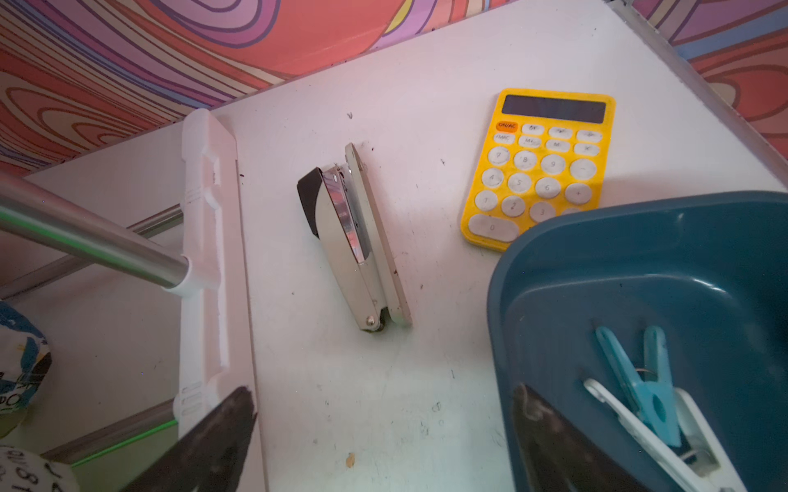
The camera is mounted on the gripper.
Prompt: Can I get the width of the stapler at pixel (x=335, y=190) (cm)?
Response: 4.9

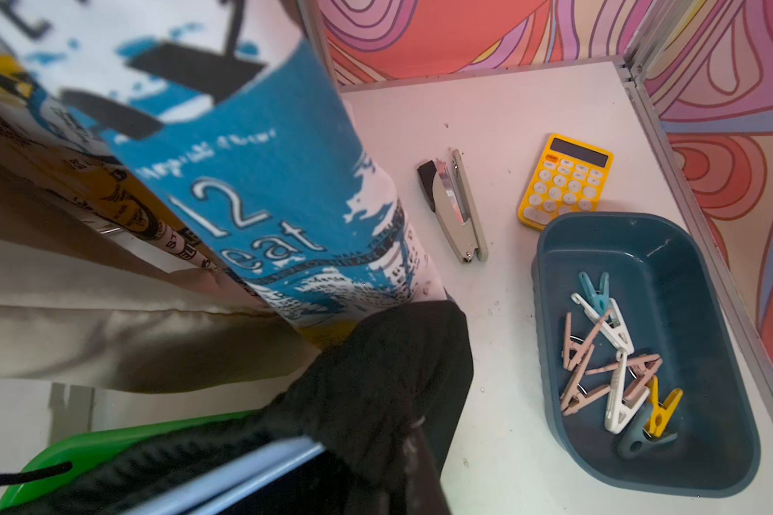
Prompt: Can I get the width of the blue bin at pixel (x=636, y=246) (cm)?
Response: 17.4

